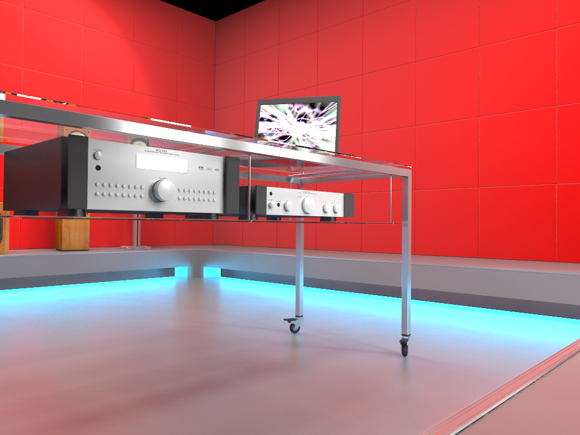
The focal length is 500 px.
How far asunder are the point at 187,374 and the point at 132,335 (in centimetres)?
65

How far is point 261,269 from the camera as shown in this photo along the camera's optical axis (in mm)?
3899

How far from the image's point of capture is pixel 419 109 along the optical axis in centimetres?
388

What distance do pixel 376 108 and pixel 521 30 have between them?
1199mm

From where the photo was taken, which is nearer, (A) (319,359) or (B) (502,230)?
(A) (319,359)

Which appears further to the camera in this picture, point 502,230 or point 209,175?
point 502,230

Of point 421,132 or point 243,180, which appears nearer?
point 421,132

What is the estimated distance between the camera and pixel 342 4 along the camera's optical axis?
4.41 m

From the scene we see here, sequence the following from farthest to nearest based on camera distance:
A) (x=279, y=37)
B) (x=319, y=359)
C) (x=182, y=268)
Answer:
(x=279, y=37) → (x=182, y=268) → (x=319, y=359)

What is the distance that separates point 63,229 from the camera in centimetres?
389

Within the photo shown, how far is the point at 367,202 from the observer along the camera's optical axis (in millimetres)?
4190

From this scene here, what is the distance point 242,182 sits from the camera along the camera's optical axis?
5275 millimetres

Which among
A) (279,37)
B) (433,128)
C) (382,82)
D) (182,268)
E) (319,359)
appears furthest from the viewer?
(279,37)

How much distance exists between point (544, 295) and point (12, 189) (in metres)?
2.38

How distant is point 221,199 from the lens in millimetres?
1247

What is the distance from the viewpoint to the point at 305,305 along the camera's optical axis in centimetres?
296

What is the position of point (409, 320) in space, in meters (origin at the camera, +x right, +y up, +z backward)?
(0.43, -0.38, -1.83)

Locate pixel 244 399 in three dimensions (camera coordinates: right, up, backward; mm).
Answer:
(-121, -488, -1345)

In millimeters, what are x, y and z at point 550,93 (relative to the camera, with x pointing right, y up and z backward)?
(1683, 799, -3241)

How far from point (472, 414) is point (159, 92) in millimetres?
5009

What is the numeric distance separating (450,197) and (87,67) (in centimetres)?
336

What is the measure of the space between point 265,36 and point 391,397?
173 inches

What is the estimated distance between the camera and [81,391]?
4.60 ft
